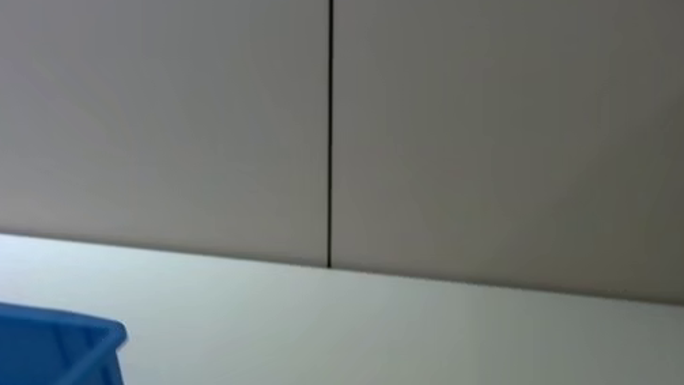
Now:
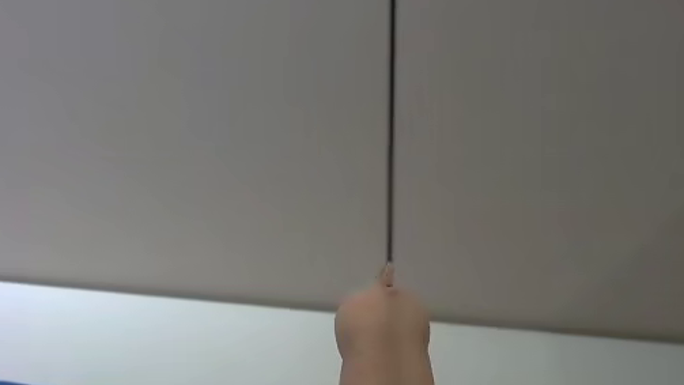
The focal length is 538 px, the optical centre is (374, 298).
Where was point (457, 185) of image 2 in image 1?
[389, 149]
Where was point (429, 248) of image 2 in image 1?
[364, 206]
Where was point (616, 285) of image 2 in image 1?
[526, 243]
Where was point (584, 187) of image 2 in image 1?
[497, 154]
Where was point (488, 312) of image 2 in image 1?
[417, 266]
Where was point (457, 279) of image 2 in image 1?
[389, 235]
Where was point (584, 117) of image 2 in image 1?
[496, 93]
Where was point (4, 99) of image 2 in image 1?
out of view
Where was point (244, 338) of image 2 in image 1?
[195, 282]
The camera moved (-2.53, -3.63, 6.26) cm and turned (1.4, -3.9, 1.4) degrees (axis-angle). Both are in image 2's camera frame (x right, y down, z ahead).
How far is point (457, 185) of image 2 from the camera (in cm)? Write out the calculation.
Same point in image 1: (389, 149)
Lens distortion: small
With the camera's turn undone = (389, 149) rotated by (-1.4, 3.9, -1.4) degrees = (422, 162)
Parallax in x = 422 − 457 = -35 px
Pixels from centre = 422 − 374 = 48 px
Depth = (focal length × move right − pixels from centre × move ahead) / parallax = (538 × (-2.53) − 48 × 6.26) / (-35) = (-1361.14 − 300.48) / (-35) = -1661.62 / (-35) = 47.5 cm
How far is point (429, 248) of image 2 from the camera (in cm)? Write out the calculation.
Same point in image 1: (364, 206)
Lens distortion: small
With the camera's turn undone = (364, 206) rotated by (-1.4, 3.9, -1.4) degrees = (399, 219)
Parallax in x = 399 − 429 = -30 px
Pixels from centre = 399 − 374 = 25 px
Depth = (focal length × move right − pixels from centre × move ahead) / parallax = (538 × (-2.53) − 25 × 6.26) / (-30) = (-1361.14 − 156.5) / (-30) = -1517.64 / (-30) = 50.6 cm
